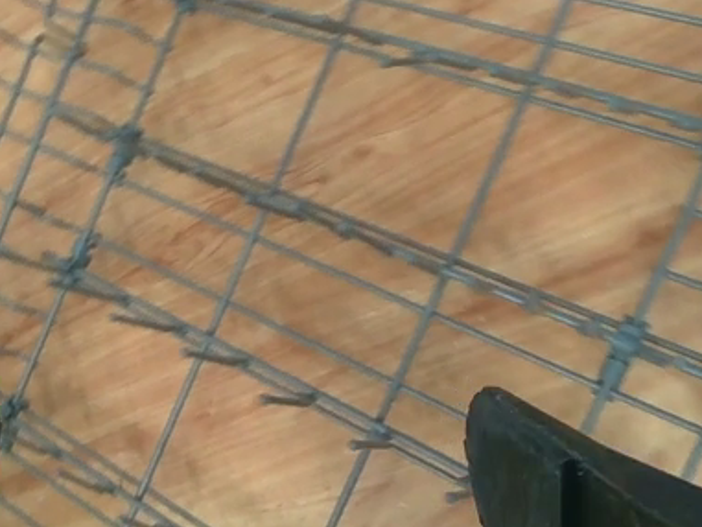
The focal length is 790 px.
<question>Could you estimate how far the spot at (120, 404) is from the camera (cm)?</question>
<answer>Roughly 48.6 cm</answer>
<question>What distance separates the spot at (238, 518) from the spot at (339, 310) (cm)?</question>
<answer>Roughly 13.4 cm</answer>
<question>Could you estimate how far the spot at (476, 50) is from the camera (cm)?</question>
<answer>Roughly 45.8 cm</answer>
